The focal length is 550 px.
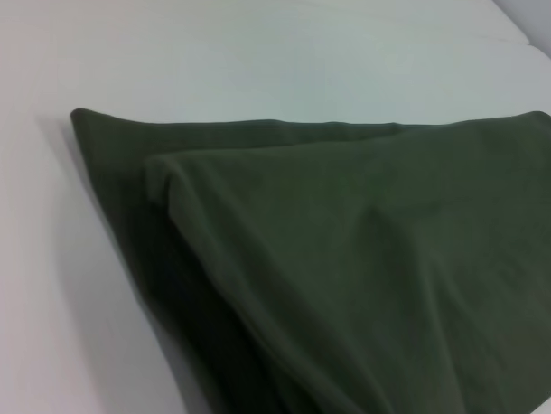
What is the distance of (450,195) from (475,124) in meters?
0.13

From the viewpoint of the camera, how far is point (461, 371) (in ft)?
1.00

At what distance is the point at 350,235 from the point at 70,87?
7.00 inches

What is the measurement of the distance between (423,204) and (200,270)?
0.641ft

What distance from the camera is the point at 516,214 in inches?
17.82

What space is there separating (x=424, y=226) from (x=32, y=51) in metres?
0.26

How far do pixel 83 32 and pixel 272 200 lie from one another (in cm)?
15.4

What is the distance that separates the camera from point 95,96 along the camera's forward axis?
11.92 inches

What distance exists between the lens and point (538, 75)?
77.8 centimetres

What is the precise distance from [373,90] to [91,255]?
32.1 cm

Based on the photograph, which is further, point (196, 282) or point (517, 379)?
point (517, 379)

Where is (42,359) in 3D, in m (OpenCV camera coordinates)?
(-0.085, 0.055, 0.201)

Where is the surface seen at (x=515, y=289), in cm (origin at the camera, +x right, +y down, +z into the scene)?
(16.5, 5.7, 38.3)

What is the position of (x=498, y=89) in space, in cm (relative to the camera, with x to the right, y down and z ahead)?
(26.2, -13.8, 65.5)

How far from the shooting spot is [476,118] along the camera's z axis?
0.56 m

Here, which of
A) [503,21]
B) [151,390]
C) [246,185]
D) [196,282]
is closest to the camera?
[151,390]

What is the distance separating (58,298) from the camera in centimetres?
21.9

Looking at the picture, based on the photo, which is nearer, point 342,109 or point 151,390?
point 151,390

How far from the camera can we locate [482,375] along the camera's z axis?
1.026 ft

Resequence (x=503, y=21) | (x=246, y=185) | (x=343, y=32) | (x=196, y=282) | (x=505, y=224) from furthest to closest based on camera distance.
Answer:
1. (x=503, y=21)
2. (x=343, y=32)
3. (x=505, y=224)
4. (x=246, y=185)
5. (x=196, y=282)

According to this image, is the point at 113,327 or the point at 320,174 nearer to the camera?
the point at 113,327

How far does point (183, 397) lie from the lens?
220 mm

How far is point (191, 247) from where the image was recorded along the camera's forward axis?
26.0 centimetres
